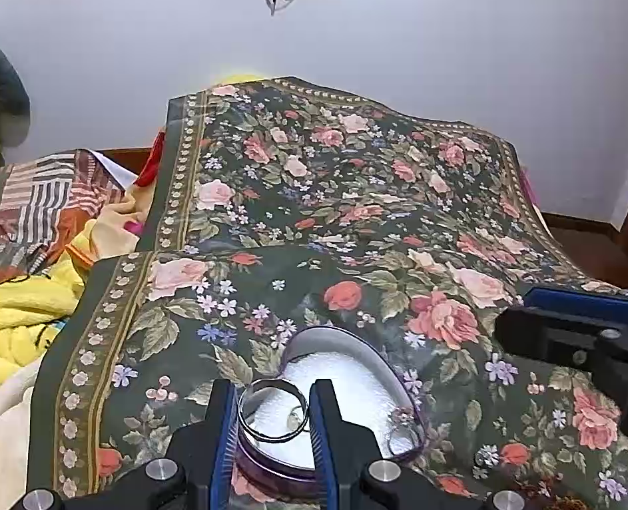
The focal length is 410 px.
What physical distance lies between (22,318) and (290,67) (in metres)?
1.29

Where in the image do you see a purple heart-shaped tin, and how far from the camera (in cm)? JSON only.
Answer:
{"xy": [344, 344], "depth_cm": 24.2}

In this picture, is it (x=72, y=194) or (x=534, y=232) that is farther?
(x=72, y=194)

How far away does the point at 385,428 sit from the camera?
0.656 ft

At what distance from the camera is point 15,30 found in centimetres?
103.8

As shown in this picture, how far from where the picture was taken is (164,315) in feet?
0.86

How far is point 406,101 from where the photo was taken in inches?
58.53

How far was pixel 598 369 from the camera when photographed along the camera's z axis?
89 mm

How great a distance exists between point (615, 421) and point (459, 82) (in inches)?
59.09

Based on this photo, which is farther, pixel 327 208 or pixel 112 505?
pixel 327 208

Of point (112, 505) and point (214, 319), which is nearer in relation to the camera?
point (112, 505)

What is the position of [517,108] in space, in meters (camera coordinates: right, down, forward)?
(0.886, -0.643, 1.535)

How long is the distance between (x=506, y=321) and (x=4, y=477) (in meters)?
0.29

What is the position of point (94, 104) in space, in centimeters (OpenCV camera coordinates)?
(-79.4, -57.8, 129.3)

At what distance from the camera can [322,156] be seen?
677 millimetres

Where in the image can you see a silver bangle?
(268, 434)

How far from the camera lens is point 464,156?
0.77m

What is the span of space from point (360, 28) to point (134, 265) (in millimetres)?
1316

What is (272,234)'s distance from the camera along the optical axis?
0.50 meters
